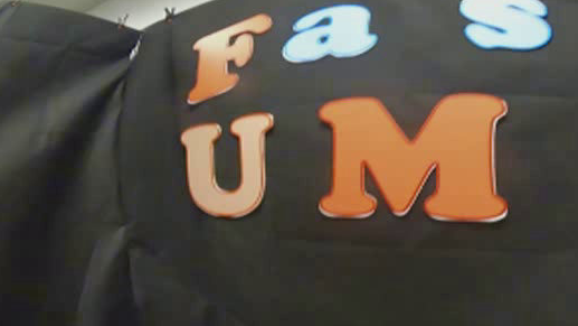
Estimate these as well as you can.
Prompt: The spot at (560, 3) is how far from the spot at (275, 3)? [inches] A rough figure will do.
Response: 29 inches

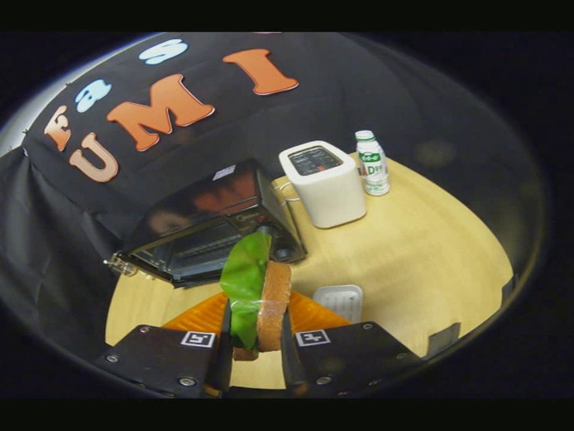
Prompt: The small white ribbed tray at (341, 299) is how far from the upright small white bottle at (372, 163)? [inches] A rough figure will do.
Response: 11 inches

